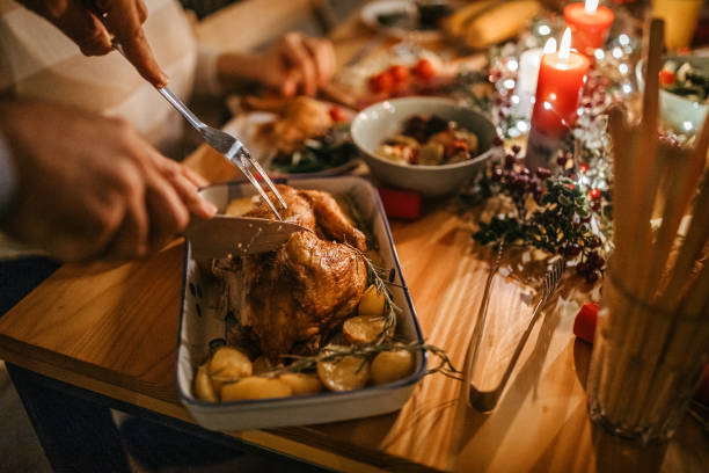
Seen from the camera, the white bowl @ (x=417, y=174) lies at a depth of 32.8 inches.
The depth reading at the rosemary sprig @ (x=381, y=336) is 24.6 inches.
